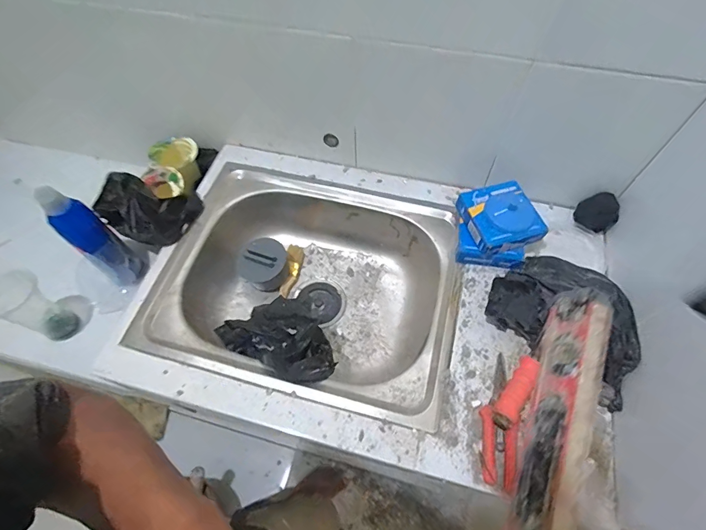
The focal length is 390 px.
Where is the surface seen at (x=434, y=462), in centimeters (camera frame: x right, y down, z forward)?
(11.0, 26.6, 52.8)

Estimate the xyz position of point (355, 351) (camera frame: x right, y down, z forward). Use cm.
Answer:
(0.4, 16.1, 73.3)

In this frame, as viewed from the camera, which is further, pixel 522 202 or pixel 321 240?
pixel 321 240

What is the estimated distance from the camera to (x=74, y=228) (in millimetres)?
694

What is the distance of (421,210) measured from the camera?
0.74 meters

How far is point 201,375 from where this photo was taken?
0.58m

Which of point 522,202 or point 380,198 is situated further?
point 380,198

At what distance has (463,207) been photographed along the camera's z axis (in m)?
0.66

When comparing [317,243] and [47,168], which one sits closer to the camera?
[317,243]

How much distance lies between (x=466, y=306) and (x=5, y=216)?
40.20 inches

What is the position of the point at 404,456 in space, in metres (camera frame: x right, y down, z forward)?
(0.069, 0.260, 0.532)

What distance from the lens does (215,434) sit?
1.35 m

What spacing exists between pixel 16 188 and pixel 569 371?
1217 millimetres

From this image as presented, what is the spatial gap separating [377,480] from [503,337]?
34.38 inches

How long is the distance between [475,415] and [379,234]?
384mm

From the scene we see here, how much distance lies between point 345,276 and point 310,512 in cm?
44.0

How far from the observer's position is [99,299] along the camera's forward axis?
84.7cm

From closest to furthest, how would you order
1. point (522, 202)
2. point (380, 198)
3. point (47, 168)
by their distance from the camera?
point (522, 202) < point (380, 198) < point (47, 168)

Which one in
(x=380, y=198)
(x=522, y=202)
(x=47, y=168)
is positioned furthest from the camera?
(x=47, y=168)

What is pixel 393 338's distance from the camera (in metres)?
0.74

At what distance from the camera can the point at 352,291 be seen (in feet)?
2.63

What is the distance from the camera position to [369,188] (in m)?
0.77

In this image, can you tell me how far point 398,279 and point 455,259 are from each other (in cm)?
15.9
